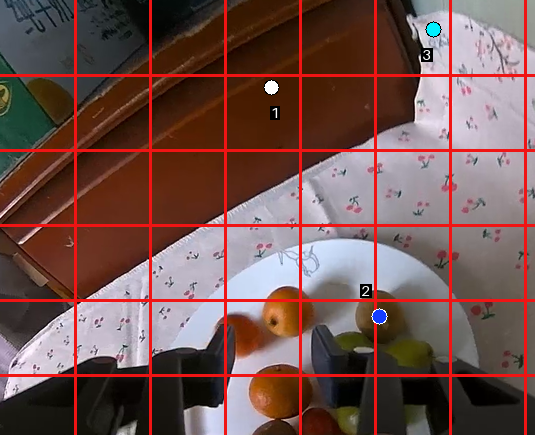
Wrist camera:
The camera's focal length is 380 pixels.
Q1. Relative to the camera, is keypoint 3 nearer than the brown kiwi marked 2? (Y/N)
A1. N.

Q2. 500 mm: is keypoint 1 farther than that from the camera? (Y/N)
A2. N.

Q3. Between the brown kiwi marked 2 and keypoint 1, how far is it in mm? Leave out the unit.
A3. 199

